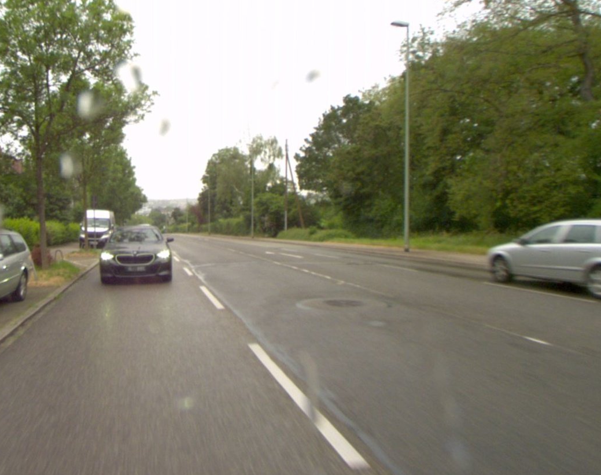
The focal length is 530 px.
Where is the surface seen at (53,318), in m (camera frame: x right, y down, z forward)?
(-4.39, 1.48, 8.64)

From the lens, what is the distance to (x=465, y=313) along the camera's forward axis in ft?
33.7

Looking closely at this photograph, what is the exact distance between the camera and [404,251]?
29.8 metres

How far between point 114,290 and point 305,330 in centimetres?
609

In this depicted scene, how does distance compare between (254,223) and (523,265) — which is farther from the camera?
(254,223)

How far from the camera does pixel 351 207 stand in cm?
4843

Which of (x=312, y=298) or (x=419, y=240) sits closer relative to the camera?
(x=312, y=298)

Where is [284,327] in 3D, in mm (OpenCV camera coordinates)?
(-349, 1391, 8410)

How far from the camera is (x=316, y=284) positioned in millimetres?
13640

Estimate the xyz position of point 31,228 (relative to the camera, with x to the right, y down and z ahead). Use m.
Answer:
(-13.23, -0.39, 23.56)

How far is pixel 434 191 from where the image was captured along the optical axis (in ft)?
138

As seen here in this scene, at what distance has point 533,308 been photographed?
11.2 m

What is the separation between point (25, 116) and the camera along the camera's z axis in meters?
12.1

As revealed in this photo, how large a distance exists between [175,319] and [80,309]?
2.14 metres

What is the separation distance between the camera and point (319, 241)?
137 feet

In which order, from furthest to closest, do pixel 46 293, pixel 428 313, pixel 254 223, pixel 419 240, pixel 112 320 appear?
pixel 254 223 → pixel 419 240 → pixel 46 293 → pixel 428 313 → pixel 112 320

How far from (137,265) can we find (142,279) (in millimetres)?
347

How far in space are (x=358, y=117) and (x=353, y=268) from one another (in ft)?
127

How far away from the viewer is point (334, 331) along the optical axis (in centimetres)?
822

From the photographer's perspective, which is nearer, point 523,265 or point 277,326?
point 277,326

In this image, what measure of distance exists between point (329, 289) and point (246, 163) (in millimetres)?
59178

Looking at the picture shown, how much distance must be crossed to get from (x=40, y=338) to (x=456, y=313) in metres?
7.11

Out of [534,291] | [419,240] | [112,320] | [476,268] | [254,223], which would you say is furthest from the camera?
[254,223]
